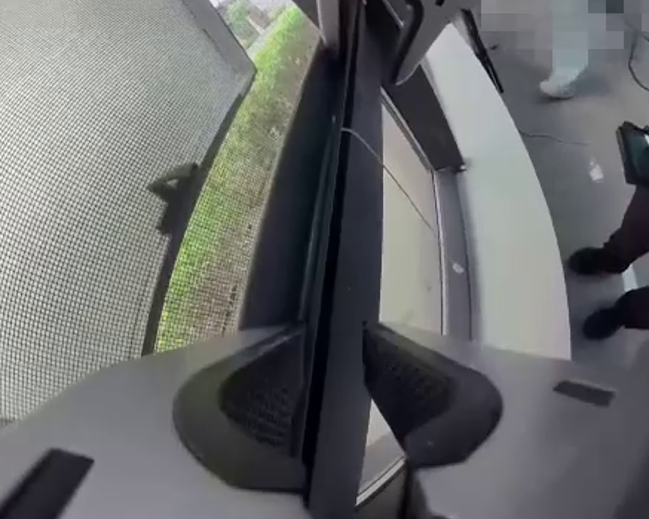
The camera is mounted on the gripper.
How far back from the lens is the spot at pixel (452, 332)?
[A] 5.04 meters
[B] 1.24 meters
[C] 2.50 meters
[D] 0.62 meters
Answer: D
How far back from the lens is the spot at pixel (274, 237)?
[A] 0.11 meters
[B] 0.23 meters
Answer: A
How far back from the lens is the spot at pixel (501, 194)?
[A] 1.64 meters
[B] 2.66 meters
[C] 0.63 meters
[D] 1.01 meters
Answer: C
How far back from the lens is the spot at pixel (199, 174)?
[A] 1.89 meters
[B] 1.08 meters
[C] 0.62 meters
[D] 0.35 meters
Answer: D
